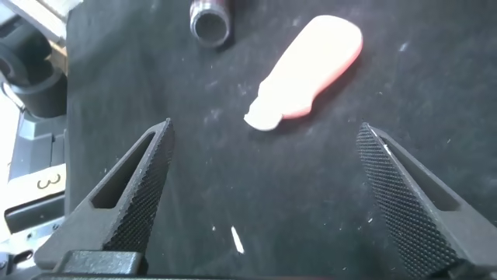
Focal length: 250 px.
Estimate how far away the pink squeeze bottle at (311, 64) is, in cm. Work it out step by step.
Actual size ≈ 12.0 cm
Edges: (257, 128), (348, 22)
Size in the image = √((348 − 257)² + (128 − 22)²) = 140 px
Distance = focal length × actual size / size in the image = 250 × 12.0 / 140 = 21.4 cm
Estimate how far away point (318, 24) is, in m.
0.229
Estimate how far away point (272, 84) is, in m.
0.226
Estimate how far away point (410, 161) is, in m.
0.096
